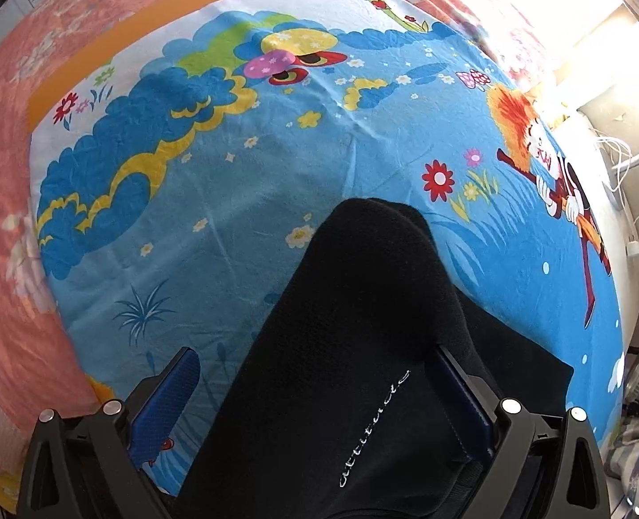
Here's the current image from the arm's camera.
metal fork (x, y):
not in view
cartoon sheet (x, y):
x=267, y=165
